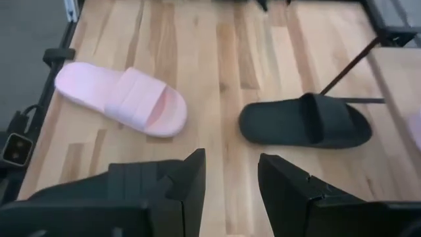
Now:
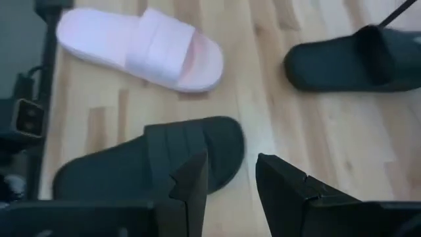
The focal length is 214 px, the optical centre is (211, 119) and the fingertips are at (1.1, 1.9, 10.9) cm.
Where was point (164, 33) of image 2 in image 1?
[139, 87]
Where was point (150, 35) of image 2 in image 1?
[126, 89]
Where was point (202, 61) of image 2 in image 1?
[170, 111]
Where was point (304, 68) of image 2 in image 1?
[254, 123]
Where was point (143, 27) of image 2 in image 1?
[123, 82]
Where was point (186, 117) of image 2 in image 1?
[150, 158]
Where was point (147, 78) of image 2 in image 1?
[122, 122]
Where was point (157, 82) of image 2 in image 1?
[130, 126]
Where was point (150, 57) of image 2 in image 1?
[124, 106]
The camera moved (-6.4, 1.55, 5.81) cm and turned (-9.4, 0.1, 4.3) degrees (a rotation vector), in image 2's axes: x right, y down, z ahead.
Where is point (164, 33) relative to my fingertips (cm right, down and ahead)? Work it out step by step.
In image 1: (139, 87)
Lens distortion: small
Without the rotation = (139, 87) rotated by (9.4, -0.1, -4.3) degrees = (132, 56)
Disparity in x = 132 - 164 = -32 px
Pixels from centre = 132 - 211 = -79 px
Depth = (focal length * move right - pixels from centre * move ahead) / disparity = (214 * (-6.4) - (-79) * 5.81) / (-32) = (-1369.6 - (-458.99)) / (-32) = -910.61 / (-32) = 28.5 cm
Right of the camera ~ -6.3 cm
Down from the camera ~ -11.6 cm
From the fingertips = (right, down, depth) - fingertips = (-6.3, -11.6, 28.5) - (1.1, 1.9, 10.9) = (-7.4, -13.5, 17.6) cm
Between the fingers? no
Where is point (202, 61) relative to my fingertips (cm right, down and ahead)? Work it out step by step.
In image 1: (170, 111)
Lens distortion: small
Without the rotation = (170, 111) rotated by (9.4, -0.1, -4.3) degrees = (167, 79)
Disparity in x = 167 - 202 = -35 px
Pixels from centre = 167 - 211 = -44 px
Depth = (focal length * move right - pixels from centre * move ahead) / disparity = (214 * (-6.4) - (-44) * 5.81) / (-35) = (-1369.6 - (-255.64)) / (-35) = -1113.96 / (-35) = 31.8 cm
Right of the camera = (x - centre x) * depth / focal length = (202 - 211) * 31.8 / 214 = -1.3 cm
Down from the camera = (y - centre y) * depth / focal length = (61 - 119) * 31.8 / 214 = -8.6 cm
From the fingertips = (right, down, depth) - fingertips = (-1.3, -8.6, 31.8) - (1.1, 1.9, 10.9) = (-2.4, -10.5, 20.9) cm
Between the fingers? no
